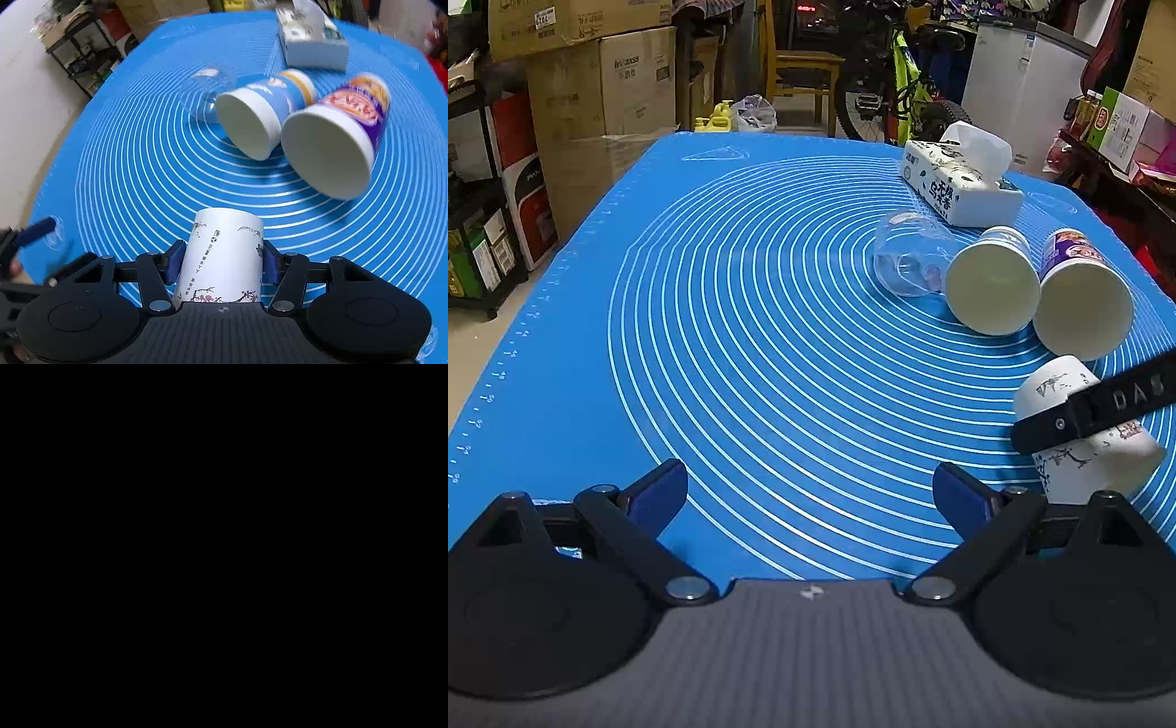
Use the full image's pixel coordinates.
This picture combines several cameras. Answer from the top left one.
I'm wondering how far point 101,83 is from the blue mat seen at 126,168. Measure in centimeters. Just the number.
98.4
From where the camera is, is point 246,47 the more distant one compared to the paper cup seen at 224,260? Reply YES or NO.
YES.
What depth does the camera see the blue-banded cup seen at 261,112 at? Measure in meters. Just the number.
0.149
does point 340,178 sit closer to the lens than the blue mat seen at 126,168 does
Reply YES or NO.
YES.
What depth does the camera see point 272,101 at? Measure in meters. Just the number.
0.152
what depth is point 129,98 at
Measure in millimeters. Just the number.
298
